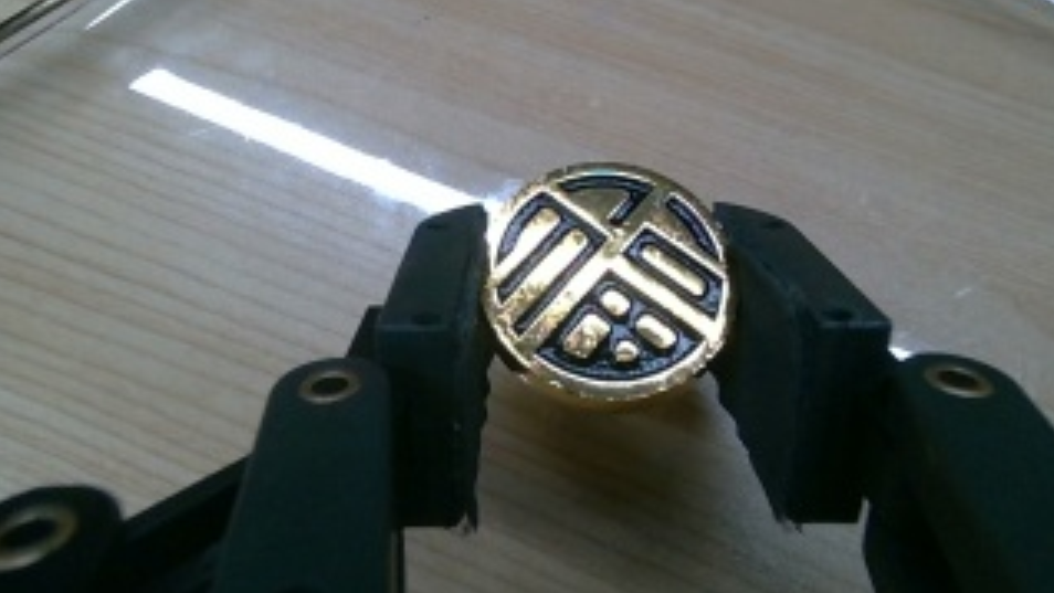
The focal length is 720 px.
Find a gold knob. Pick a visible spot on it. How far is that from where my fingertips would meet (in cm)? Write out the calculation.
Where the fingertips would meet: pixel (592, 250), depth ≈ 11.2 cm
Gold knob: pixel (608, 283), depth ≈ 8.7 cm
Forward = object depth − fingertip depth = 8.7 − 11.2 = -2.5 cm
Right of the fingertips ≈ 0.0 cm
Down from the fingertips ≈ 0.2 cm
Total distance = √(forward² + right² + down²) = √((-2.5)² + 0.0² + 0.2²) = 2.5 cm
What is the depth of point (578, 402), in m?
0.081
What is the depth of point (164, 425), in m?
0.113
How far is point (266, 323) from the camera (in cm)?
12.1
